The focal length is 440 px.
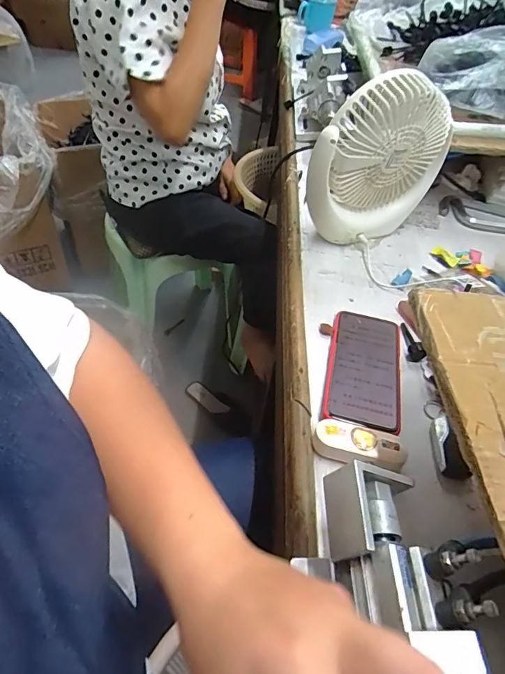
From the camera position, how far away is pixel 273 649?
0.18 metres

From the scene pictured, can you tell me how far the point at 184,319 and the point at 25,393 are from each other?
1271 mm

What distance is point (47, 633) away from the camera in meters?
0.20

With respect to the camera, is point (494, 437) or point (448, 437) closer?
point (494, 437)

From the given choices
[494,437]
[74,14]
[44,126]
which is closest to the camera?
[494,437]

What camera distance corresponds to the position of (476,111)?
2.203 ft

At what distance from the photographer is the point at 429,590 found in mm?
264

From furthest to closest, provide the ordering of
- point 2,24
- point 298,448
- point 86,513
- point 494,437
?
point 2,24, point 298,448, point 494,437, point 86,513

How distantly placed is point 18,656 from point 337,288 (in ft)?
1.60

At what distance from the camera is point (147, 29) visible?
656 mm

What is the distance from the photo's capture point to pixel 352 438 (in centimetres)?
40.2

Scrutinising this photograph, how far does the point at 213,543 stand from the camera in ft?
0.79

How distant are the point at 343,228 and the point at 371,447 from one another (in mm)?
324

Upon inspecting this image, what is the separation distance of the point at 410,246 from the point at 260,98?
2.35m

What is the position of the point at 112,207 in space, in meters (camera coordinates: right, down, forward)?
(-0.321, -0.297, 1.003)

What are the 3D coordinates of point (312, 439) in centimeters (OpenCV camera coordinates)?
(5.7, 9.8, 42.0)

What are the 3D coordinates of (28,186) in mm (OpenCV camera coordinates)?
(-591, -396, 1153)

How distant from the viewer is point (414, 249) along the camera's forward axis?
25.59 inches

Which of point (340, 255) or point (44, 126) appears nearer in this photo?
point (340, 255)

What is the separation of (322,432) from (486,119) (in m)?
0.56

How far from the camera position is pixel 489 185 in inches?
30.46

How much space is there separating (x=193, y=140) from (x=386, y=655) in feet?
2.96

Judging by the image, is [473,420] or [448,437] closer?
[473,420]
